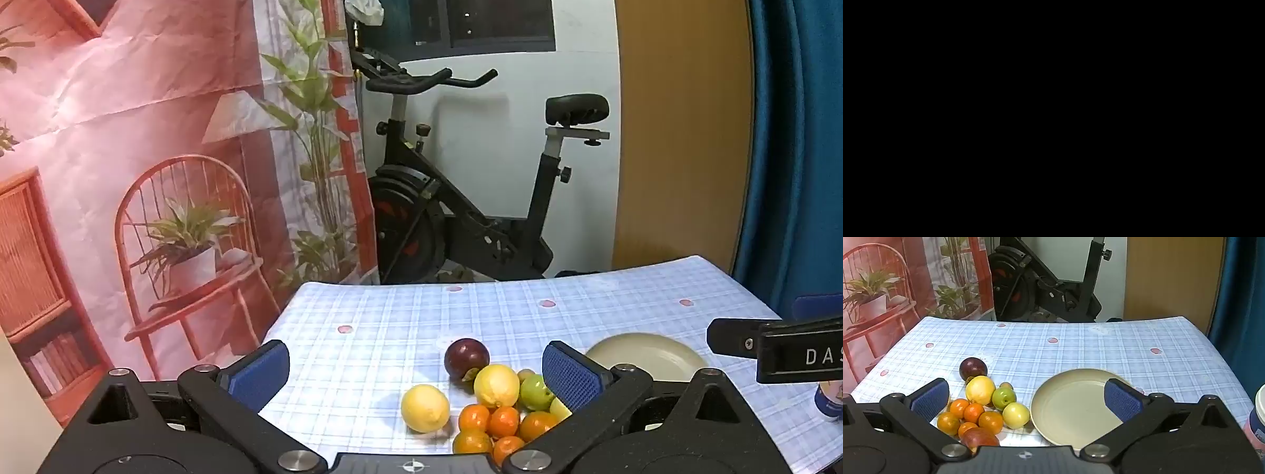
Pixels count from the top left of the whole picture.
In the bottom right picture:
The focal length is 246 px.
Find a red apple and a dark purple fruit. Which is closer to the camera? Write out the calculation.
Red apple: at (980, 438), depth ≈ 32.5 cm
Dark purple fruit: at (972, 368), depth ≈ 48.3 cm
Depths: 32.5 < 48.3
Answer: red apple
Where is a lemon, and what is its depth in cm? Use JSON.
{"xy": [980, 390], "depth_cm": 43.6}
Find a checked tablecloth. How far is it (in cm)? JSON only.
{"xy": [1092, 346], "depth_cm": 59.3}
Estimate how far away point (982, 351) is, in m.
0.626
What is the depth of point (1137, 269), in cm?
70.0
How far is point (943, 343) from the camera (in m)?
0.676
